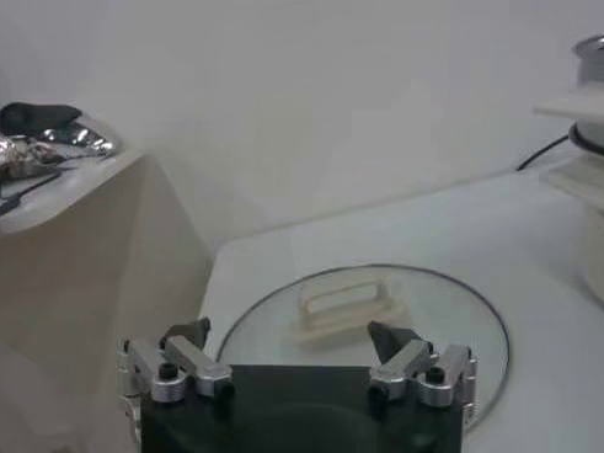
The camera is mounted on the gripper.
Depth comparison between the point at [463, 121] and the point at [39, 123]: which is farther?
the point at [463, 121]

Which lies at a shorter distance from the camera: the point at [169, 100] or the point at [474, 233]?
the point at [474, 233]

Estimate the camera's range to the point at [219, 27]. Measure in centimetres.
60.8 cm

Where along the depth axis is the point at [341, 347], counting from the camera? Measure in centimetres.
40.4 cm

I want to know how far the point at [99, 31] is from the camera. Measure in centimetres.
59.6 cm

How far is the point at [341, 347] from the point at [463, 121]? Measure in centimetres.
46.7 cm

